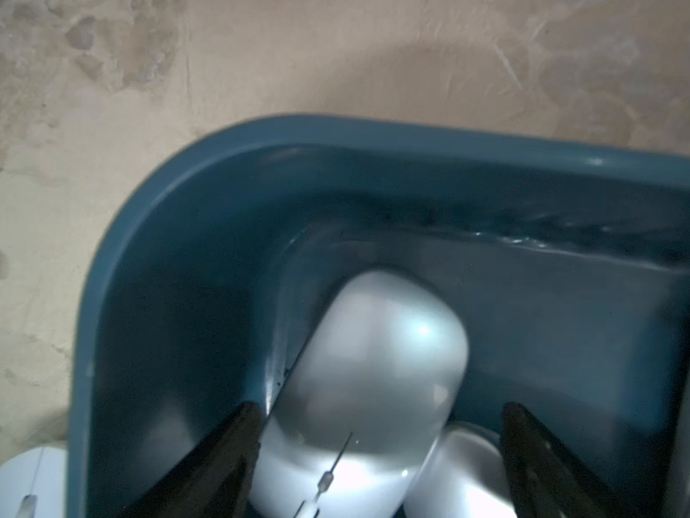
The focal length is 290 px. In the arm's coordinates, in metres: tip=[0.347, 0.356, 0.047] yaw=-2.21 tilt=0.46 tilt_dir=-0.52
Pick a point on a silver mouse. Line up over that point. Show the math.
Silver mouse: at (365, 359)
Spot straight below the gripper: (383, 414)
Error right in the picture ≈ -0.006 m
Error up in the picture ≈ 0.018 m
Picture right, in the arm's axes = (cos(yaw), sin(yaw)) = (cos(-2.21), sin(-2.21)) = (-0.597, -0.803)
Picture up, in the arm's axes = (-sin(yaw), cos(yaw)) = (0.803, -0.597)
Move = error right × picture right + error up × picture up = -0.006 × (-0.597, -0.803) + 0.018 × (0.803, -0.597) = (0.018, -0.006) m
Goal = tip + move = (0.347, 0.356) + (0.018, -0.006) = (0.365, 0.350) m
Length of the move = √(0.018² + (-0.006)²) = 0.019 m
Lined up to begin with (within 0.02 m)? 0.019 < 0.02, so yes
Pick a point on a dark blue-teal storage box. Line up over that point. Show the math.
Dark blue-teal storage box: at (375, 134)
Spot straight below the gripper: (383, 414)
Error right in the picture ≈ 0.001 m
Error up in the picture ≈ 0.073 m
Picture right, in the arm's axes = (cos(yaw), sin(yaw)) = (cos(-2.21), sin(-2.21)) = (-0.597, -0.803)
Picture up, in the arm's axes = (-sin(yaw), cos(yaw)) = (0.803, -0.597)
Move = error right × picture right + error up × picture up = 0.001 × (-0.597, -0.803) + 0.073 × (0.803, -0.597) = (0.058, -0.044) m
Goal = tip + move = (0.347, 0.356) + (0.058, -0.044) = (0.405, 0.312) m
Length of the move = √(0.058² + (-0.044)²) = 0.073 m
Lined up to begin with (within 0.02 m)? 0.073 ≥ 0.02, so no
